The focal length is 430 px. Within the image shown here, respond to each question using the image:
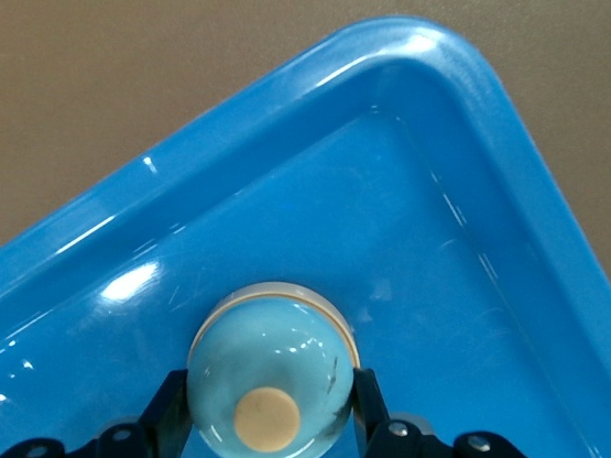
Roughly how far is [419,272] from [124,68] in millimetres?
139

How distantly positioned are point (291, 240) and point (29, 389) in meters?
0.124

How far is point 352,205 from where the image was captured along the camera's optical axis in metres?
0.166

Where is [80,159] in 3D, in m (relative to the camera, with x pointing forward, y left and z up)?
(0.164, 0.088, 0.027)

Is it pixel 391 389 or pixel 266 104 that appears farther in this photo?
pixel 391 389

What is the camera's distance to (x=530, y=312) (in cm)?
16.8

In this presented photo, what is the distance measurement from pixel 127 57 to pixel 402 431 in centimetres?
15.9

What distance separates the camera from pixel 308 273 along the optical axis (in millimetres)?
168

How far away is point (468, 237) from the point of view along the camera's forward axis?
167 mm

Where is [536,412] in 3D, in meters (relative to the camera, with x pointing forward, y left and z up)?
(0.174, -0.095, -0.075)

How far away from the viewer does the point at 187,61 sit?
161mm

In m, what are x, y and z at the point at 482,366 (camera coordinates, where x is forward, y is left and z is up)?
(0.173, -0.072, -0.056)

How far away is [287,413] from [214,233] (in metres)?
0.073

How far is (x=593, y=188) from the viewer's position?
0.168 m

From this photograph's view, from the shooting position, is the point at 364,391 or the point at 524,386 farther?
the point at 524,386

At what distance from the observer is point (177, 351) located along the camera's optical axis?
0.561 feet

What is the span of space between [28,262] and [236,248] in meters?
0.070

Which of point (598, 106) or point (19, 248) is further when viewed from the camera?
point (598, 106)

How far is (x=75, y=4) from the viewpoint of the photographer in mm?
159

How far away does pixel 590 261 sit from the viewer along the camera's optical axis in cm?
14.0

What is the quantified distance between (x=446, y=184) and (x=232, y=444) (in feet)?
0.389
